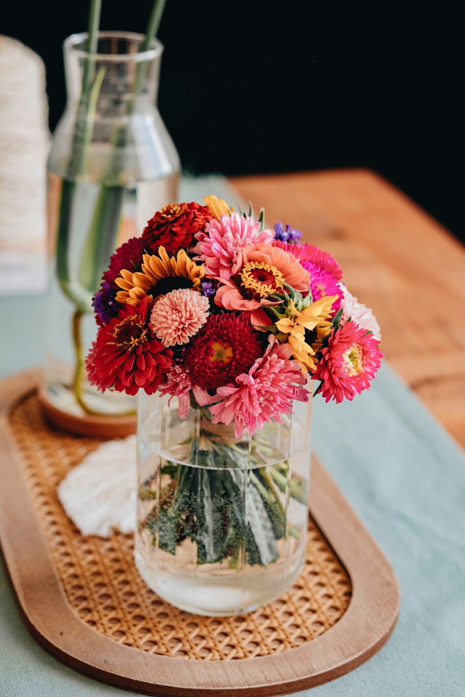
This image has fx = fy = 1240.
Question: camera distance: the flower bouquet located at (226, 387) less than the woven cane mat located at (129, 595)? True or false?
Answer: true

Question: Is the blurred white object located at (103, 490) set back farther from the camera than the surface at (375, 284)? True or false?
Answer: false

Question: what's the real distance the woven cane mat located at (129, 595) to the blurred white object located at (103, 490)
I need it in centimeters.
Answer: 9.4cm

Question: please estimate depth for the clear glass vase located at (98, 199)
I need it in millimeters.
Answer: 809mm

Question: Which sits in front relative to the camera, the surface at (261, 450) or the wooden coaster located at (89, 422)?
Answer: the surface at (261, 450)

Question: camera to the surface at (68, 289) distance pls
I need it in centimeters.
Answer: 83.0cm

